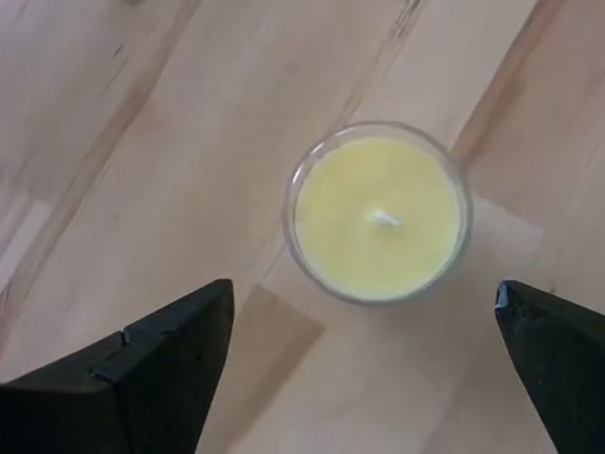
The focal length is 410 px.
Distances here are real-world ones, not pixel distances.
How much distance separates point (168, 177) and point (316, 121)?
6.6 centimetres

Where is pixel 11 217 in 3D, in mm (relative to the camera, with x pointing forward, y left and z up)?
(184, 126, 4)

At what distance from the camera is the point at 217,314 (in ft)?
0.310

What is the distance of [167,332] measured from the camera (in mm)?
75

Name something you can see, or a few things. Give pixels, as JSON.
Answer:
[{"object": "clear glass jar", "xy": [377, 215]}]

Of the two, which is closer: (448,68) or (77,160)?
(448,68)

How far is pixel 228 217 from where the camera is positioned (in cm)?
16.5

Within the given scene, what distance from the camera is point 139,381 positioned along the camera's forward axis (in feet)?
0.213

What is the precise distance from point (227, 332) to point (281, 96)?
0.104 meters

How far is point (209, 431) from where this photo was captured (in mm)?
155

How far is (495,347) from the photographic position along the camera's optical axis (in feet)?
0.458

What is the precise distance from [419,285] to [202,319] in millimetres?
60

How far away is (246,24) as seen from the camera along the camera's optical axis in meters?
0.176

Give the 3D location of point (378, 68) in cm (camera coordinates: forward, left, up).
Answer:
(16.2, -3.1, 6.3)

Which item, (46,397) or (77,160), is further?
(77,160)

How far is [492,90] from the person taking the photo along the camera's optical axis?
15.2 cm

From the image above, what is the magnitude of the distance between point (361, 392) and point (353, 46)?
0.135m

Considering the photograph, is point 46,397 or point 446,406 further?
point 446,406
